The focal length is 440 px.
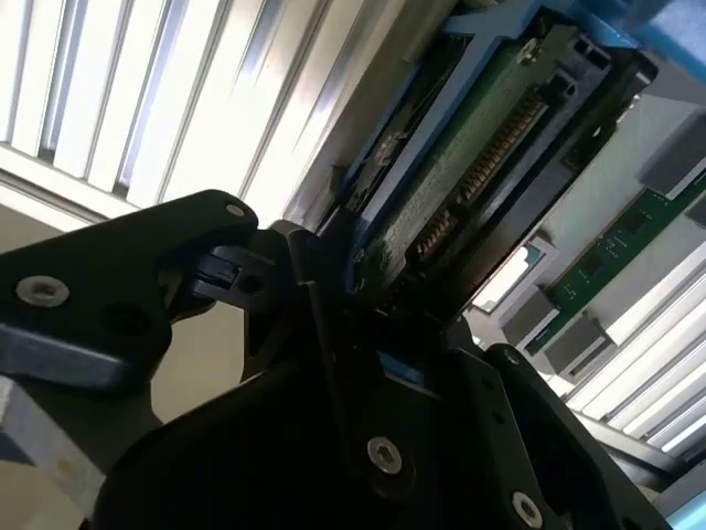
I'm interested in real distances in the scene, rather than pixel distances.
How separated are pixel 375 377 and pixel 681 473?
38.7 cm

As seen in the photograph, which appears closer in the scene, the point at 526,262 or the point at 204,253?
the point at 204,253

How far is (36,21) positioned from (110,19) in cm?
3.6

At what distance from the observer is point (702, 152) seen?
20.8 centimetres

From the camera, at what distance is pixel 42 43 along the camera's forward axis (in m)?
0.208

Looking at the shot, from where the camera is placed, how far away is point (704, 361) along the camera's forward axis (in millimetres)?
284

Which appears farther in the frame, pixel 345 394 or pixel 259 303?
pixel 259 303

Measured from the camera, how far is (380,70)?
200 mm

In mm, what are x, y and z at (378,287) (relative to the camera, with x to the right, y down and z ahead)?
(7, 6, 111)

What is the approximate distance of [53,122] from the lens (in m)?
0.226

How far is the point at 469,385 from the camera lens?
9.1 centimetres

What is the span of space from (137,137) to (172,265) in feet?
0.559

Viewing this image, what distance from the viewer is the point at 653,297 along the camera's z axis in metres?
0.261

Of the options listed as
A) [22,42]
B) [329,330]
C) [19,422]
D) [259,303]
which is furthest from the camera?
[22,42]

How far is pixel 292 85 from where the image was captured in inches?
8.34

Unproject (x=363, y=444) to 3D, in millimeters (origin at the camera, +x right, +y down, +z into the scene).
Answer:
(2, 28, 68)

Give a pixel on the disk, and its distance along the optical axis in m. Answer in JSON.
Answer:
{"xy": [474, 155], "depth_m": 0.097}

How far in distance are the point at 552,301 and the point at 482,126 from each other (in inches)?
7.19
